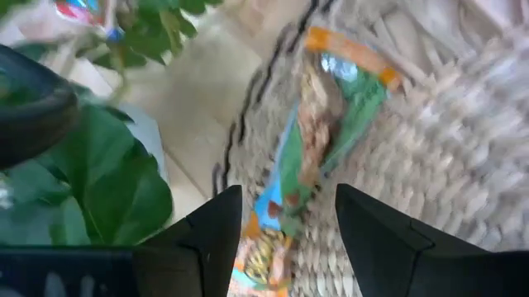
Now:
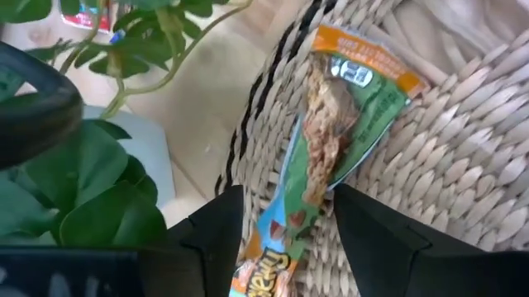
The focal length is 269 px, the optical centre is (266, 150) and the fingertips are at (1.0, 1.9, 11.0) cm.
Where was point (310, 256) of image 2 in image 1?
[302, 237]
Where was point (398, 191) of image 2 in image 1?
[382, 176]
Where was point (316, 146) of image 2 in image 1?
[308, 132]
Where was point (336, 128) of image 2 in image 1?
[326, 116]
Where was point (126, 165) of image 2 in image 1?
[132, 145]
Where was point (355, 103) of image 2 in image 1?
[343, 94]
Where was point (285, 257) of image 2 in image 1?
[281, 235]
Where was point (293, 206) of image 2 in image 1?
[288, 186]
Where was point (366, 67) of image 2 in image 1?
[351, 63]
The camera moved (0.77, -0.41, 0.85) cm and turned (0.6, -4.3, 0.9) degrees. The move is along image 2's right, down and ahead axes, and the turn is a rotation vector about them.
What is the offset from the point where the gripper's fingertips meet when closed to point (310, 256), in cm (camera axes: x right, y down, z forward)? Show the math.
In image 1: (302, 237)
Lens distortion: small, but there's too little parallax to triangulate reliably
Estimated depth ≈ 12.4 cm
Right of the camera = (x - centre x) · depth / focal length = (310 - 266) · 12.4 / 269 = 2.0 cm
Down from the camera = (y - centre y) · depth / focal length = (256 - 150) · 12.4 / 269 = 4.9 cm
Offset = (right, down, depth) - fingertips = (2.0, 4.9, 12.4) - (1.0, 1.9, 11.0) = (1.0, 3.0, 1.4) cm
Between the fingers? no
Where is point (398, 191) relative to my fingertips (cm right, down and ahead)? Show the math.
In image 1: (382, 176)
Lens distortion: small, but there's too little parallax to triangulate reliably
Estimated depth ≈ 10.4 cm
Right of the camera = (x - centre x) · depth / focal length = (398 - 266) · 10.4 / 269 = 5.1 cm
Down from the camera = (y - centre y) · depth / focal length = (191 - 150) · 10.4 / 269 = 1.6 cm
Offset = (right, down, depth) - fingertips = (5.1, 1.6, 10.4) - (1.0, 1.9, 11.0) = (4.1, -0.3, -0.6) cm
Between the fingers? maybe
